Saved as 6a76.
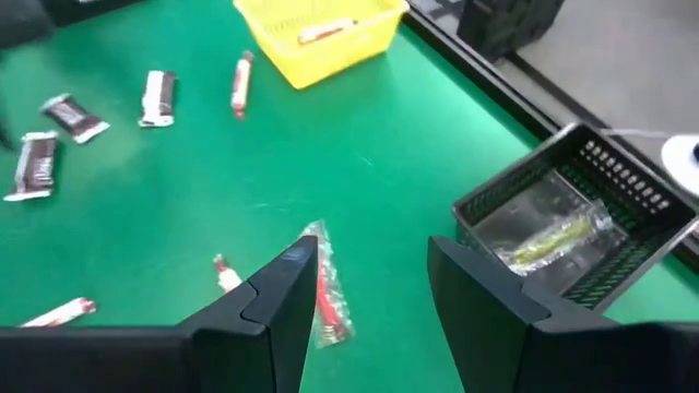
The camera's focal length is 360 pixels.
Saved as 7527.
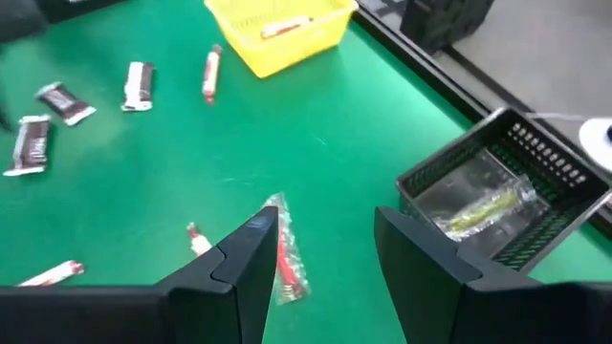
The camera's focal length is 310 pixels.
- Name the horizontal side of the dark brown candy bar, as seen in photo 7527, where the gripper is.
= right
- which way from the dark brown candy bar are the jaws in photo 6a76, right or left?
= right
